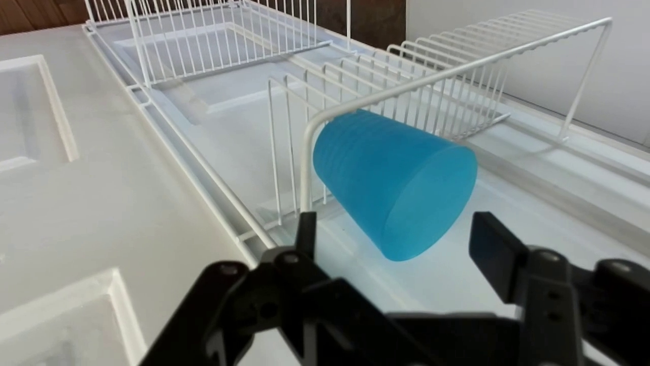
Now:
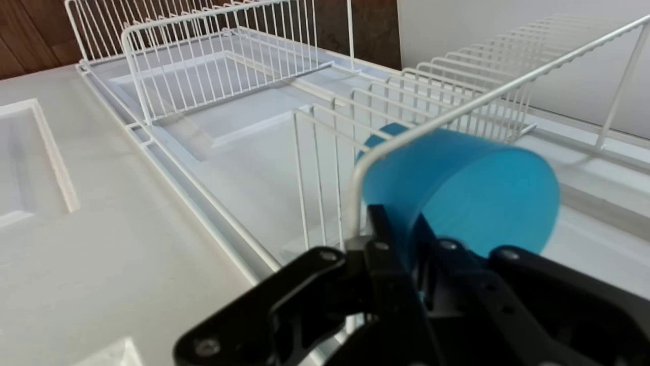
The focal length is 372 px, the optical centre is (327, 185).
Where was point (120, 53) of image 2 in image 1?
[125, 16]
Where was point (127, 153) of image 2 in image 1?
[126, 112]
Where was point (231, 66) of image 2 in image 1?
[232, 37]
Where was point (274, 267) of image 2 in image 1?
[250, 222]
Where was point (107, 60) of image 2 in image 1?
[113, 22]
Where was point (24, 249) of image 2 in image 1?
[27, 190]
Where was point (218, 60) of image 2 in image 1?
[218, 31]
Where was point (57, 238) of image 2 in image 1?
[57, 182]
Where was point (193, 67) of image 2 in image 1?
[194, 36]
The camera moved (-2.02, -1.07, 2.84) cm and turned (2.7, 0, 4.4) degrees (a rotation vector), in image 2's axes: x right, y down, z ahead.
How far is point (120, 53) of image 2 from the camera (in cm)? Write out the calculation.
Same point in image 1: (125, 16)
Lens distortion: small
With the camera's turn undone = (125, 16) rotated by (-2.7, 0, -4.4) degrees = (117, 52)
Shift in x = 117 - 120 = -3 px, too small to triangulate
Estimated depth ≈ 75.1 cm
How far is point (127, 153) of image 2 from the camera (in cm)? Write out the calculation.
Same point in image 1: (126, 112)
Lens distortion: small
With the camera's turn undone = (126, 112) rotated by (-2.7, 0, -4.4) degrees = (123, 145)
Shift in y = 145 - 153 = -8 px, too small to triangulate
Estimated depth ≈ 39.9 cm
